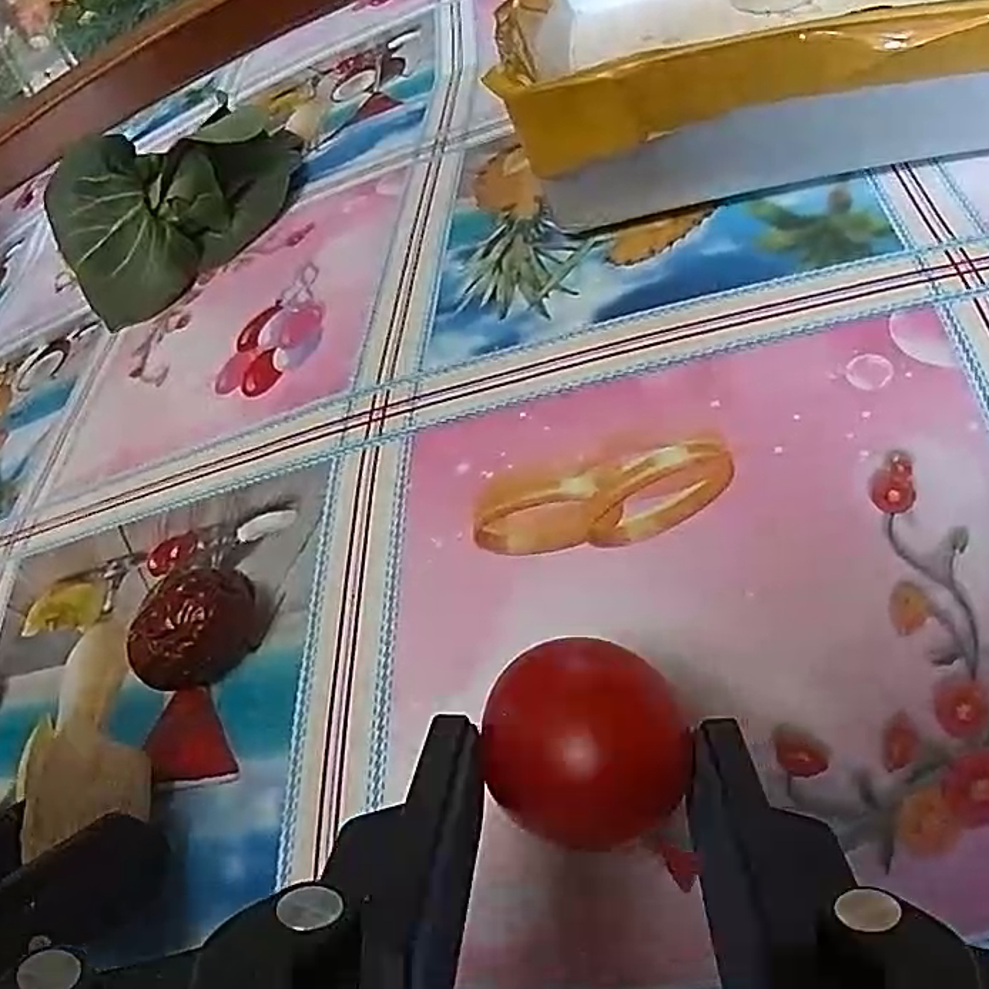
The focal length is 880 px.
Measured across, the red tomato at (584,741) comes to 2.9 cm.
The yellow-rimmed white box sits 19.1 cm from the camera.
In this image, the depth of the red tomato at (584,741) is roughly 11.2 cm.
